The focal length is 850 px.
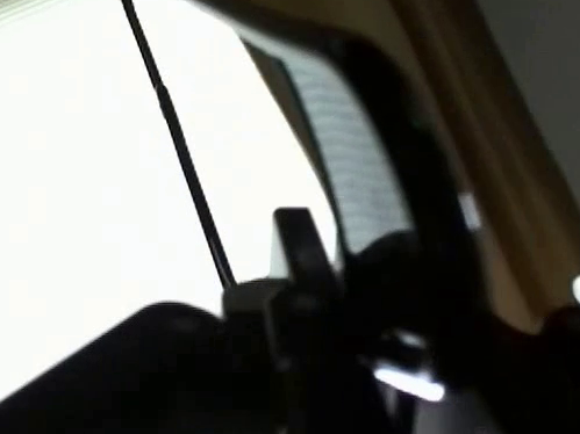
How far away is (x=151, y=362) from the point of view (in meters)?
0.110

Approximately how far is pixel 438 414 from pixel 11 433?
5.3cm

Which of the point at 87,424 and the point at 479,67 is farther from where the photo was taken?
the point at 479,67

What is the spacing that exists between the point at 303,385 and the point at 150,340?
24 mm

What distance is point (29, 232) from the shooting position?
121.8cm

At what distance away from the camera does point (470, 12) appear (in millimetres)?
1819

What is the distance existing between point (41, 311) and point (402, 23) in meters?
0.856

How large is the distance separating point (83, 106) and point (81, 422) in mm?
1256

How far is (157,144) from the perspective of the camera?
1.383m

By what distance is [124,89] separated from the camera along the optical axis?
4.446 ft

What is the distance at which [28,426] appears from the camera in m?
0.096

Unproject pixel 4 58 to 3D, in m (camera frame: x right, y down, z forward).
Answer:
(-0.429, -0.238, 1.224)

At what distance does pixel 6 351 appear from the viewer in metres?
1.172

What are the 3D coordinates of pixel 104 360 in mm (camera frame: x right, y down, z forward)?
(-24, 19, 110)

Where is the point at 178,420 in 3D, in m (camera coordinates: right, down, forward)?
(-0.016, 0.028, 0.120)

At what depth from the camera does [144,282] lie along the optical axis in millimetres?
1333

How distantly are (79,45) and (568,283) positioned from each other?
1084 millimetres

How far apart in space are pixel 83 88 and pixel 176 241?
29.0 centimetres

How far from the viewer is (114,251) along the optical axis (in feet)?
4.286
